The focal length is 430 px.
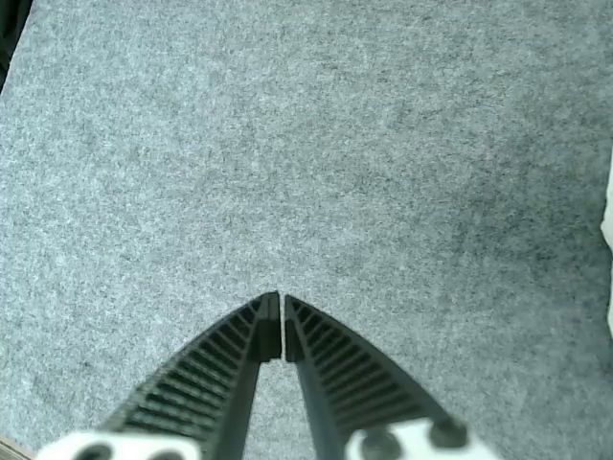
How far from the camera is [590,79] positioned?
240 mm

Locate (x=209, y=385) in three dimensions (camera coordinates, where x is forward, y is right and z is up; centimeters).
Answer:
(9.4, -2.1, -3.4)

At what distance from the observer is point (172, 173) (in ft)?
1.003

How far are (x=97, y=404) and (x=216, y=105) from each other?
225 millimetres

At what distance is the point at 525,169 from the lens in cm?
24.4

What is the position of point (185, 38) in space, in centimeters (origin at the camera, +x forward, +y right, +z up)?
(31.1, -8.5, 13.7)

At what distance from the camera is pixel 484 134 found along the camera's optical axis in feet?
0.826

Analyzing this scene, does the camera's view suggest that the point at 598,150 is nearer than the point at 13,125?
Yes

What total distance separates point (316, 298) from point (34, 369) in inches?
8.72

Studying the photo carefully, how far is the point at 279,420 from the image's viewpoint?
0.269 m

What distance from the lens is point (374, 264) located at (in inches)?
10.32

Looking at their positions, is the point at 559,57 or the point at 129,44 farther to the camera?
the point at 129,44

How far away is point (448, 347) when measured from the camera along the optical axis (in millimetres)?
247

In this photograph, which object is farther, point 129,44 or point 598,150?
point 129,44

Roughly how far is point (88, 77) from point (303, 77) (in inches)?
6.71

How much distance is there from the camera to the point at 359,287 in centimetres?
26.3

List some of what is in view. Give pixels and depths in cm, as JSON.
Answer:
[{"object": "shirt", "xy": [608, 216], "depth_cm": 22.8}]

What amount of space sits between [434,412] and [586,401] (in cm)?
19.6
